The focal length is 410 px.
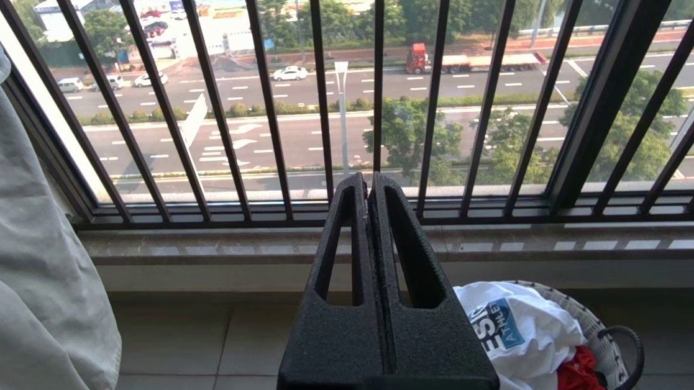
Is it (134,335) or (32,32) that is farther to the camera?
(134,335)

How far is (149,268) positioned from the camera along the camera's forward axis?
1.339m

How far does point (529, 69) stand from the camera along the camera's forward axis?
1.033 meters

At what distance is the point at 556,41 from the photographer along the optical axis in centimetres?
97.2

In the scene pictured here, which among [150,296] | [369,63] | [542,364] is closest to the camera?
[542,364]

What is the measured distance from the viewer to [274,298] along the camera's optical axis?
140.5cm

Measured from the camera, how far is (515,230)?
1265 millimetres

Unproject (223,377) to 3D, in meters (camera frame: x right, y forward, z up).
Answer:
(-0.398, 1.289, -0.592)

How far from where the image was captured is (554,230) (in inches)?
49.39

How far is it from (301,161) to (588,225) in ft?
2.944

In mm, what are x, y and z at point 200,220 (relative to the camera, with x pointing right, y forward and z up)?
(-482, 1328, -84)

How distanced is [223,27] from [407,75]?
46.1 cm

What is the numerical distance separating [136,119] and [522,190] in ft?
3.859

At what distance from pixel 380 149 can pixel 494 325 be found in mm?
601

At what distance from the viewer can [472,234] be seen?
1275 millimetres

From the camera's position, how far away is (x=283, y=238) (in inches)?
51.38

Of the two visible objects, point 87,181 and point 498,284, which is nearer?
point 498,284

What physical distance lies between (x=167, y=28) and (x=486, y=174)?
97.7 cm

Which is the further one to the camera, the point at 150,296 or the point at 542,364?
the point at 150,296

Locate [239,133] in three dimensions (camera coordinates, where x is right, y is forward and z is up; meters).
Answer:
(-0.304, 1.154, 0.176)

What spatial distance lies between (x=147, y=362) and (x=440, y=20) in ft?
4.466

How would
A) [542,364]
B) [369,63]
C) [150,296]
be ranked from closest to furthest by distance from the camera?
[542,364]
[369,63]
[150,296]

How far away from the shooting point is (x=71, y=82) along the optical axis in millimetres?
1041
